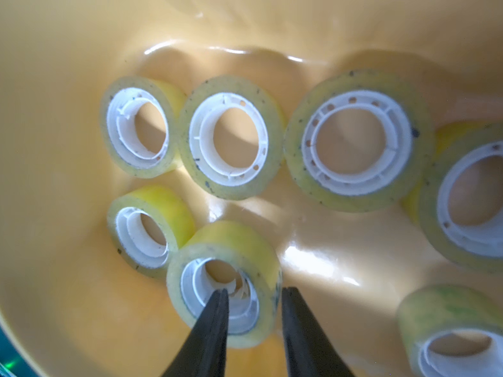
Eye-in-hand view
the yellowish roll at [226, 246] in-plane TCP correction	0.4 in to the left, then 1.1 in up
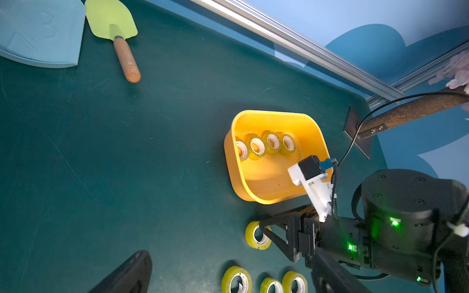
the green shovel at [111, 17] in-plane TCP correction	8.4 in to the left, then 6.4 in up
